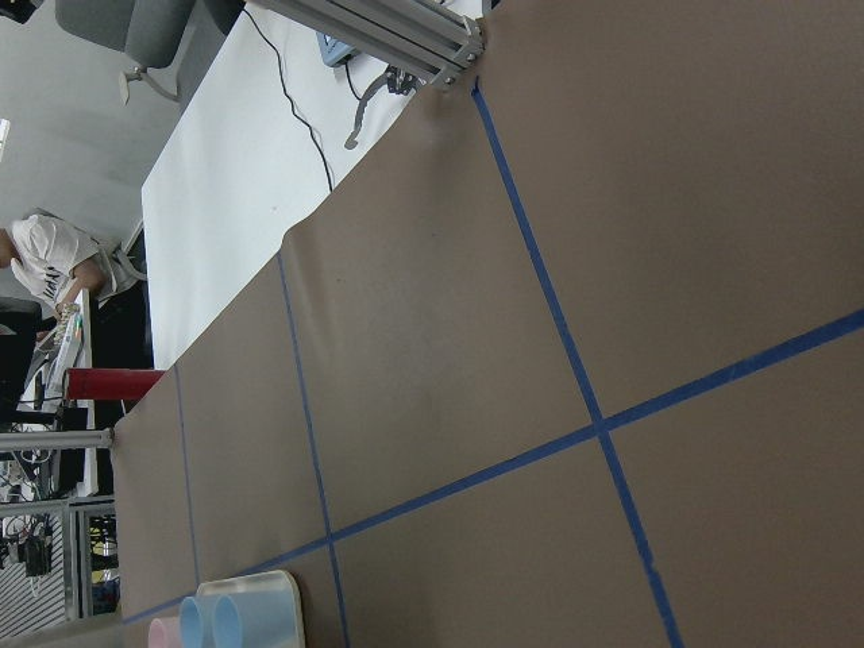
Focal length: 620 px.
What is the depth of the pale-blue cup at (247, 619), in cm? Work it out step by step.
True span ≈ 10.5 cm
Endpoints: (213, 619), (296, 619)
Span in pixels = 296 - 213 = 83 px
Depth = focal length × true span / span in pixels = 620 × 10.5 / 83 = 78.4 cm
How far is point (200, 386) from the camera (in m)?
1.049
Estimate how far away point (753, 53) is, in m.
0.414
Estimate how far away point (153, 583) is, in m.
1.141
